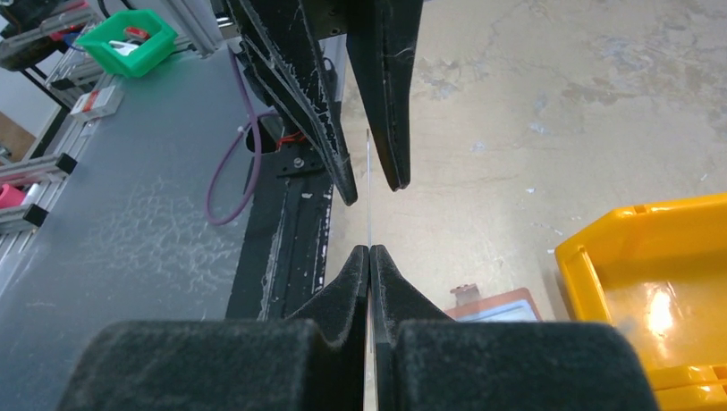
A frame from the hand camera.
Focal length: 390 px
Prompt: Looking at this photo, what's the depth of the spot at pixel (688, 367)? Give it in m.
Response: 0.217

Prompt: Of the spot at pixel (197, 131) and the spot at pixel (522, 26), which sits deeper in the scene?
Response: spot at pixel (197, 131)

Prompt: Estimate the depth separation of the spot at pixel (599, 45) relative to the spot at pixel (584, 155). Give it in m.
Response: 0.075

Prompt: What is the distance between the camera and the spot at pixel (226, 109)? Give it in m.
Response: 0.652

Prompt: the depth at the spot at pixel (21, 193)? Give it in m.
Response: 0.710

